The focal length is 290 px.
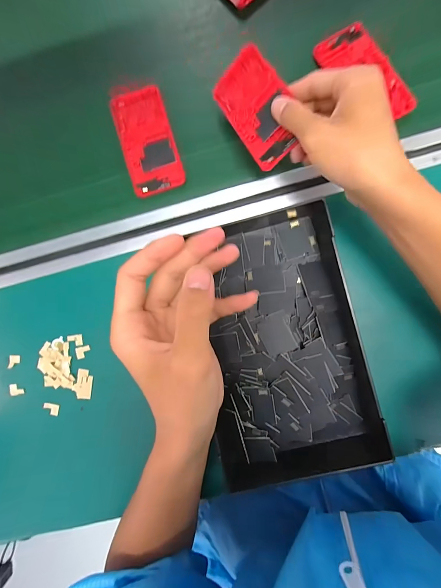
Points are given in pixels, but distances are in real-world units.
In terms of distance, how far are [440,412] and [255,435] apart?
20.5 cm

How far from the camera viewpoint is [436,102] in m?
0.399

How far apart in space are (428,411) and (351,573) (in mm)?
207

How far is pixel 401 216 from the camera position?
227mm

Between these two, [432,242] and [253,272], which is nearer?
[432,242]

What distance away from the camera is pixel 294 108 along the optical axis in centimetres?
26.1

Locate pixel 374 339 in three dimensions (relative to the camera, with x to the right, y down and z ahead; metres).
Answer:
(0.177, 0.052, 0.333)

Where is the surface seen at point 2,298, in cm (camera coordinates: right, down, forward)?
(-41.0, 0.8, 54.3)

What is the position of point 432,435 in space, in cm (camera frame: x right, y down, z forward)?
(23.1, 15.4, 31.6)

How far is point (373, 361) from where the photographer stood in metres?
0.331

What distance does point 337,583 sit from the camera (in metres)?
0.178

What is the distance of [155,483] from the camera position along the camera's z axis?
0.757 ft

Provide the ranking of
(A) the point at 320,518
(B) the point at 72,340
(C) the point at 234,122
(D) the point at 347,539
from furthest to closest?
(B) the point at 72,340, (C) the point at 234,122, (A) the point at 320,518, (D) the point at 347,539

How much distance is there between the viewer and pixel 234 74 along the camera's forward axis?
31.3 centimetres

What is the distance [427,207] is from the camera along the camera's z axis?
0.723 ft

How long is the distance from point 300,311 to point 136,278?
0.179m

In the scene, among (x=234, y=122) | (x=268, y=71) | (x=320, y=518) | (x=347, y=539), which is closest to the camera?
(x=347, y=539)

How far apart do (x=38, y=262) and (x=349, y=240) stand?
37.0 cm

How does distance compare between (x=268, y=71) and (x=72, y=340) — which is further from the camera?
(x=72, y=340)

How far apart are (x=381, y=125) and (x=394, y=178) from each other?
4.4 cm

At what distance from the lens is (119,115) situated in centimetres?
34.3

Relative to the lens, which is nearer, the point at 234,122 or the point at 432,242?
the point at 432,242

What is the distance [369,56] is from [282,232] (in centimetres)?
22.2
